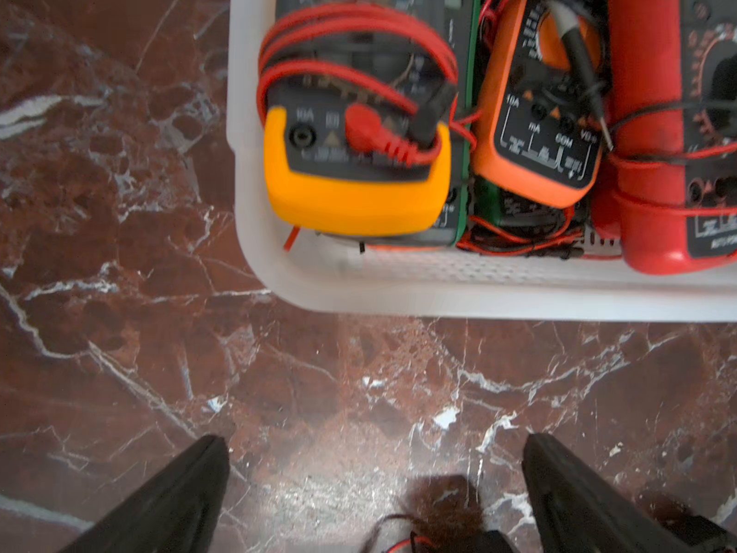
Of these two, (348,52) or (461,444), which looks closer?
(348,52)

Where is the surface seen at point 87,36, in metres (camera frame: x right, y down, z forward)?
(-0.193, -0.155, 0.216)

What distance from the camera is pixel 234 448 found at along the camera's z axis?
0.224m

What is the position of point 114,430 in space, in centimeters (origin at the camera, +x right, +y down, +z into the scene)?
(-17.3, 9.8, 21.4)

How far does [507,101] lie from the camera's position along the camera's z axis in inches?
6.66

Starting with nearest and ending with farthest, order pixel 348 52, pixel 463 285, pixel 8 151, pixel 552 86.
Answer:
pixel 348 52 < pixel 463 285 < pixel 552 86 < pixel 8 151

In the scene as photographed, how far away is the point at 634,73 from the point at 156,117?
0.288 meters

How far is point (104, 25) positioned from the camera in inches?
8.57

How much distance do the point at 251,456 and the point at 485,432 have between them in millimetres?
181

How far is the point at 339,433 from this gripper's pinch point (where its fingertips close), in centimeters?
15.4

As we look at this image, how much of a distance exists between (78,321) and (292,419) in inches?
6.21

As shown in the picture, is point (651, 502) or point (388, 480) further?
point (651, 502)

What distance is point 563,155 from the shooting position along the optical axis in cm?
17.4

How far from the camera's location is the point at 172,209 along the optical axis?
22.2cm

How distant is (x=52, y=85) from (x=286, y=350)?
231mm

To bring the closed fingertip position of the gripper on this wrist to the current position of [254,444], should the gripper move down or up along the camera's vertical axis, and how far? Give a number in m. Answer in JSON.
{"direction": "down", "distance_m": 0.064}

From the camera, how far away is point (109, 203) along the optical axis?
0.216m

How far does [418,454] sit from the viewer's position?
0.795 ft

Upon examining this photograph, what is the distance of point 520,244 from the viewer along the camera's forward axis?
8.71 inches

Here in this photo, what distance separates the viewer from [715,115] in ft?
0.471

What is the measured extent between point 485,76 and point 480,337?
0.174 meters

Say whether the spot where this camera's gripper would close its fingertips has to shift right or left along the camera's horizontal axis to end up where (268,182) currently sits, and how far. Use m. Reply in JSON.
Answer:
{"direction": "left", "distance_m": 0.034}

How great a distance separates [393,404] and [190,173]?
0.720 ft

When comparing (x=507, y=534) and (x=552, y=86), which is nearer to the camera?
(x=552, y=86)

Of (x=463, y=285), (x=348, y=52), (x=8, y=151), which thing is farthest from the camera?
(x=8, y=151)

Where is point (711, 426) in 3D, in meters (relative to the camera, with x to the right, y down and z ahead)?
(0.318, 0.130, 0.280)

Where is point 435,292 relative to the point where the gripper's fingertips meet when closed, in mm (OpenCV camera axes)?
(28, -43, 43)
